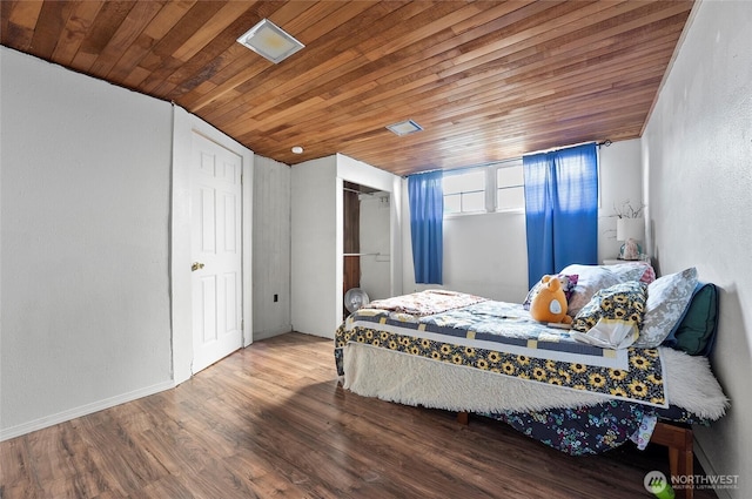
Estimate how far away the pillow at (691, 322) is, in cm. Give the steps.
Edge pixels: (715, 284), (676, 350)
Actual size ≈ 35.6 cm
Size in the image = √((715 - 676)² + (350 - 284)²) = 77 px
Focal length ≈ 320 px
Distance from the camera = focal length · actual size / size in the image = 320 · 35.6 / 77 = 147.9 cm
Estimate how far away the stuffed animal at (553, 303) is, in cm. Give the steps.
Edge pixels: (551, 275), (551, 323)
Actual size ≈ 33.4 cm
Size in the image = 323 - 275 = 48 px
Distance from the camera = focal length · actual size / size in the image = 320 · 33.4 / 48 = 222.7 cm
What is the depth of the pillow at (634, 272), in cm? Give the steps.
Edge pixels: (611, 271), (654, 271)
Actual size ≈ 32.0 cm
Size in the image = 654 - 611 = 43 px
Distance from the camera = focal length · actual size / size in the image = 320 · 32.0 / 43 = 238.1 cm
